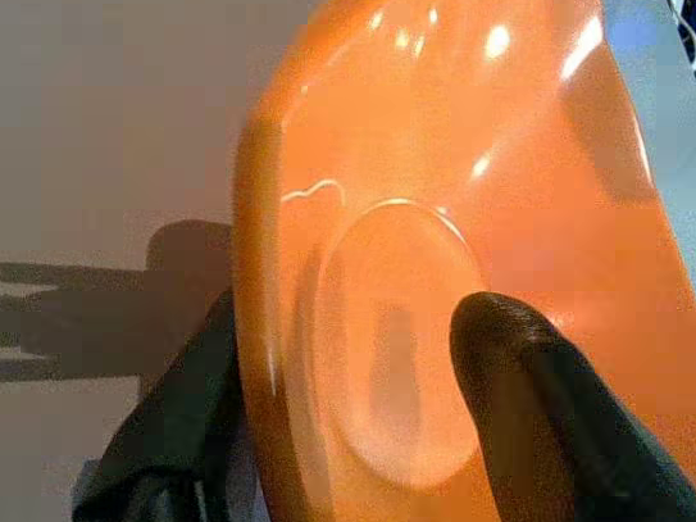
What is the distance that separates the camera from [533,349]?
7.7 cm

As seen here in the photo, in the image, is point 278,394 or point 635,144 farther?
point 635,144

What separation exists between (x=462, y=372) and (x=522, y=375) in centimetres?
2.6

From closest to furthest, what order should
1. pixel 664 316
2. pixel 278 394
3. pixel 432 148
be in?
pixel 278 394
pixel 432 148
pixel 664 316

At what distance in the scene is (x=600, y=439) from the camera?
0.208 feet

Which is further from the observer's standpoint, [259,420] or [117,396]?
[117,396]

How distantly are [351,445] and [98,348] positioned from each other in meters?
0.061

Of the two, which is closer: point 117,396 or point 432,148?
point 117,396

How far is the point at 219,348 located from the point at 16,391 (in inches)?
1.86

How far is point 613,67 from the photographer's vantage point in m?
0.176

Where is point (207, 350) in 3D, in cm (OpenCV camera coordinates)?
(-1.8, 1.1, 6.5)

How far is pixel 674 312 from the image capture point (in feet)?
0.633

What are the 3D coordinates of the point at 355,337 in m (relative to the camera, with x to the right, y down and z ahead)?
(0.002, 0.020, 0.133)

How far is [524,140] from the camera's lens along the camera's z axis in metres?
0.176

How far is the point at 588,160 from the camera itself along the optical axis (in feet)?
0.625

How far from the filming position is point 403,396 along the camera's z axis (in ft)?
0.459

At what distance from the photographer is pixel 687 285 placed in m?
0.192

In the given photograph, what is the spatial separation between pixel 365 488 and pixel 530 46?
13.3cm

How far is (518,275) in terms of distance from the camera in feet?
0.631

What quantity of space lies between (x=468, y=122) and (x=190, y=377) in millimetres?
126

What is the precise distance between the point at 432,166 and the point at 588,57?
6.6cm

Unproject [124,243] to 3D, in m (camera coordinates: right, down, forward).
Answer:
(-0.044, -0.004, 0.102)

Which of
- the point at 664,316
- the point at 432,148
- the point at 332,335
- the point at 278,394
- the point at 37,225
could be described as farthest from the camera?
the point at 664,316
